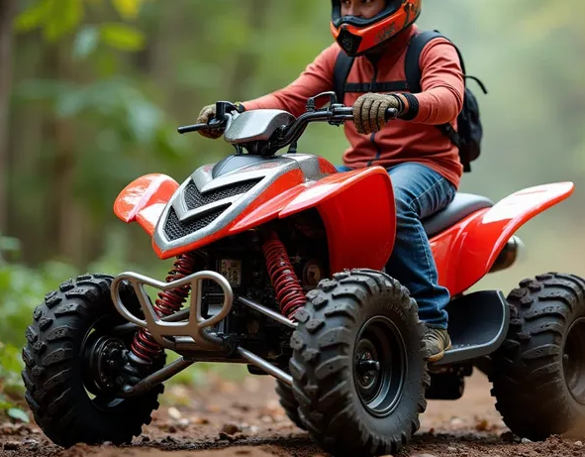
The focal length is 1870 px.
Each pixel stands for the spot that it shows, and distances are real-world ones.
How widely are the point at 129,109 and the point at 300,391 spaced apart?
1345 centimetres

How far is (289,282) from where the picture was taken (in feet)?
28.2

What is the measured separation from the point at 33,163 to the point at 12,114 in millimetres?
2930

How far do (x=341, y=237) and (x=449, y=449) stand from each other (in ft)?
4.77

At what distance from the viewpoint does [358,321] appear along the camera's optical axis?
8.14 meters

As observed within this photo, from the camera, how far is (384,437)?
8.45 m

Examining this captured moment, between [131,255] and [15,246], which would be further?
[131,255]

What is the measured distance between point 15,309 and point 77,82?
45.1 ft

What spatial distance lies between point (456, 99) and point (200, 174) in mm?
1485

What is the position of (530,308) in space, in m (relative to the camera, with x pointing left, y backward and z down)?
(-1.38, -10.82, 0.47)

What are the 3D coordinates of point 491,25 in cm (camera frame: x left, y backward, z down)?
(-715, -6697, -730)

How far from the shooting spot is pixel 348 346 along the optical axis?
800 centimetres

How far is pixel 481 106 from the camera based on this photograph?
70.1 meters

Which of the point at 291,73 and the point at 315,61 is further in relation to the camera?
the point at 291,73

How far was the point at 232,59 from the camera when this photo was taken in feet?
123

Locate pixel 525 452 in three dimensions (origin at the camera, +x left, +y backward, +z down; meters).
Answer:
(-1.17, -9.41, 1.13)

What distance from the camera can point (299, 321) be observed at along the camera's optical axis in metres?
8.02

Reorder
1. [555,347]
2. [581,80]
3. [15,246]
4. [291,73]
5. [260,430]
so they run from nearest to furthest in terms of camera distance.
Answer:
[555,347] → [260,430] → [15,246] → [291,73] → [581,80]

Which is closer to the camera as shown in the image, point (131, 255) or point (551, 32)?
point (131, 255)

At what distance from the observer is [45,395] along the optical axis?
29.4 feet

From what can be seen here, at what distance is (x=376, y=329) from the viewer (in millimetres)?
8745

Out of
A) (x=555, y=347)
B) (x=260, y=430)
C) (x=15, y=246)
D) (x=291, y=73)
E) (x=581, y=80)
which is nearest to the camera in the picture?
(x=555, y=347)

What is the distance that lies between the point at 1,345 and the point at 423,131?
443 centimetres
